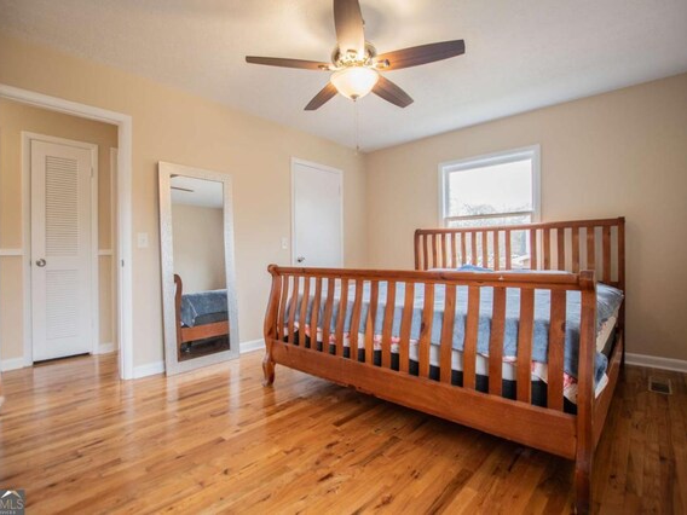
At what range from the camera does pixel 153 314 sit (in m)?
2.91

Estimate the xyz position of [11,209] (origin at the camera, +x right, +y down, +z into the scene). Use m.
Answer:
(-2.99, -0.43, 3.05)

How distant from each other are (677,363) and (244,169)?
14.0 ft

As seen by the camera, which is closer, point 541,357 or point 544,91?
point 541,357

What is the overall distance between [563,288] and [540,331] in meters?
0.24

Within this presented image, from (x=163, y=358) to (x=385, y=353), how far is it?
2.05 metres

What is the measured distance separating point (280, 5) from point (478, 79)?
1.75 meters

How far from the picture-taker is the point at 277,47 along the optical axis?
8.02 ft

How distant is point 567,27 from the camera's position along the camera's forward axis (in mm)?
2270

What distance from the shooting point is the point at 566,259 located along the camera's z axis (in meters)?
3.34

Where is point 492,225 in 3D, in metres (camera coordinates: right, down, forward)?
(1.66, -0.36, 3.88)

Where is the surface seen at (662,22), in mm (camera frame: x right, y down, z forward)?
(2022, -1494, 2244)

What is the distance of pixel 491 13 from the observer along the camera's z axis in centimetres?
214

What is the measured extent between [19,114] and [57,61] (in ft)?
3.71

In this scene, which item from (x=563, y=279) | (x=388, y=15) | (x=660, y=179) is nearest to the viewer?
(x=563, y=279)

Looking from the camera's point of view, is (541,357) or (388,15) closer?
(541,357)

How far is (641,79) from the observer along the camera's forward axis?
2.98m

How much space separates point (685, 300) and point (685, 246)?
448 mm

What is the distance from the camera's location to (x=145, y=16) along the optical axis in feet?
6.87

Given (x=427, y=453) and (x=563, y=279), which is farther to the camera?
(x=427, y=453)

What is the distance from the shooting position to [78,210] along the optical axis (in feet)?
11.2

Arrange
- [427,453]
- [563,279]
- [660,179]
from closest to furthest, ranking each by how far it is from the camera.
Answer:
[563,279]
[427,453]
[660,179]

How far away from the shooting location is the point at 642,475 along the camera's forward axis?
159 centimetres
